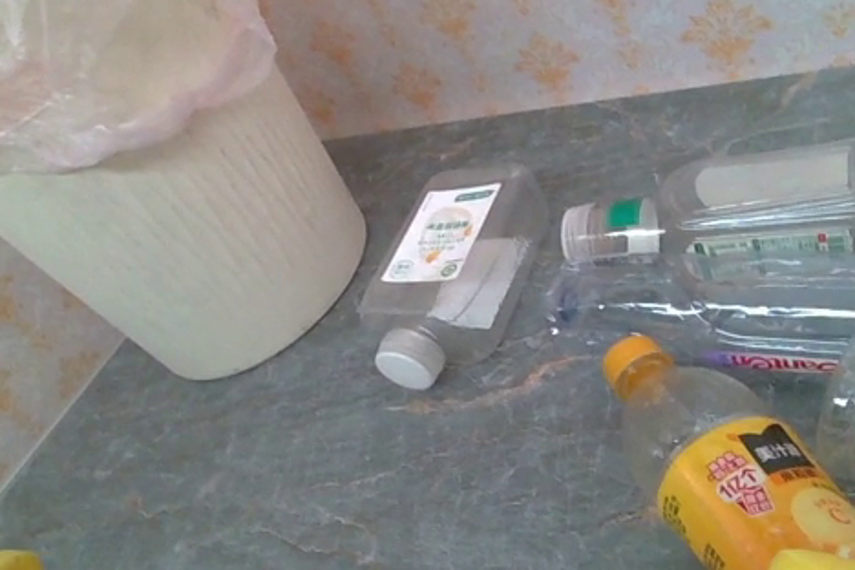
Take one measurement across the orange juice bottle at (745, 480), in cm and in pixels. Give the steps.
Real size ≈ 6.0 cm
Opposite edges: (683, 539), (795, 434)
Size in the image = √((795 − 683)² + (539 − 434)²) = 154 px
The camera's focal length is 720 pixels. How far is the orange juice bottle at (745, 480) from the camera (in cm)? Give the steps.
Distance from the camera = focal length × real size ÷ size in the image = 720 × 6.0 ÷ 154 = 28.1 cm
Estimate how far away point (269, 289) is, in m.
0.527
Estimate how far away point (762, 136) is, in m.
0.467
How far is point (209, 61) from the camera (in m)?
0.430
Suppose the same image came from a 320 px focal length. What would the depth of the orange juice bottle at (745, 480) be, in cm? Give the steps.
Distance from the camera = focal length × real size ÷ size in the image = 320 × 6.0 ÷ 154 = 12.5 cm
